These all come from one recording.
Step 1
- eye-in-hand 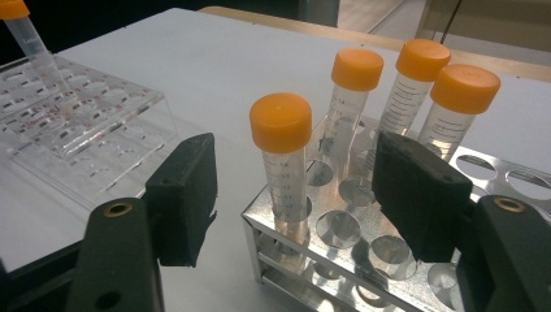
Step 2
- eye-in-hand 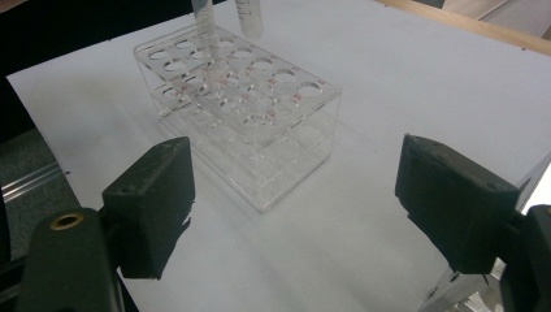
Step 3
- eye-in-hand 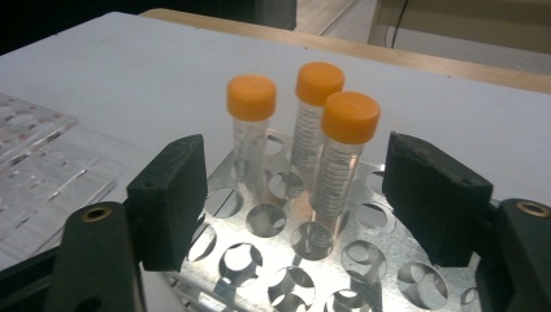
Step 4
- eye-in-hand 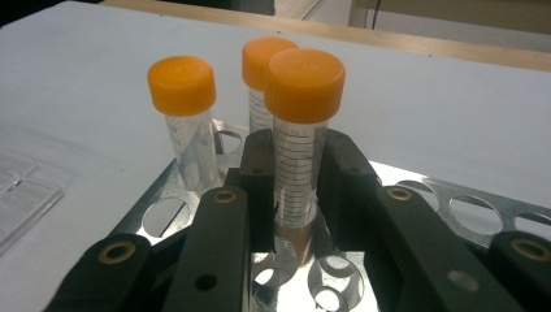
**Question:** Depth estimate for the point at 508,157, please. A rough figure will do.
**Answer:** 0.23 meters.

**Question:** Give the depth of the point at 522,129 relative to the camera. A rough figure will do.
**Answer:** 0.25 meters.

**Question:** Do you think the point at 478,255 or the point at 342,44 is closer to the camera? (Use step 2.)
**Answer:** The point at 478,255.

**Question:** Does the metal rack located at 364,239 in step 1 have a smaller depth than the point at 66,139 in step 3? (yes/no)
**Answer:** Yes.

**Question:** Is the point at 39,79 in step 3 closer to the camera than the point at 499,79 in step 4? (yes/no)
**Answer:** No.

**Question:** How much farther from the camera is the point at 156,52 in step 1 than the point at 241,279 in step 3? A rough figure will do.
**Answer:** 0.31 meters.

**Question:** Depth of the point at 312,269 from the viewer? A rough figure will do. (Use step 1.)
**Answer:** 0.14 meters.

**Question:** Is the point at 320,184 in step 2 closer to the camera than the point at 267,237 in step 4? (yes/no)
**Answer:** No.

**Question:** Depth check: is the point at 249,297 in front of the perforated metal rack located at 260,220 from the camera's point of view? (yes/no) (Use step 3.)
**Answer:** Yes.

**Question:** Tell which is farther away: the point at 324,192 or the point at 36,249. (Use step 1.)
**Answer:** The point at 36,249.

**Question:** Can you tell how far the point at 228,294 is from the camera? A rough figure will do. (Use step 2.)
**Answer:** 0.17 meters.

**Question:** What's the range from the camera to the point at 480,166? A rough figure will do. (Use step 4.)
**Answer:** 0.22 meters.

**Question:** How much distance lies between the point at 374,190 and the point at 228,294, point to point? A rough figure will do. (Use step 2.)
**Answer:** 0.13 meters.

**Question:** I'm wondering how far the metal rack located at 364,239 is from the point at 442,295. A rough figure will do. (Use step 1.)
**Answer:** 0.03 meters.

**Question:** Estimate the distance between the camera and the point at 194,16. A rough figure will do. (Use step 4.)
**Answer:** 0.48 meters.

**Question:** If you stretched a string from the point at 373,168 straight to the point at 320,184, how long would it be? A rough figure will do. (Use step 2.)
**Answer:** 0.05 meters.

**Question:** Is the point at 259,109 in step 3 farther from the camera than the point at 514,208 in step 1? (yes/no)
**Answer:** Yes.

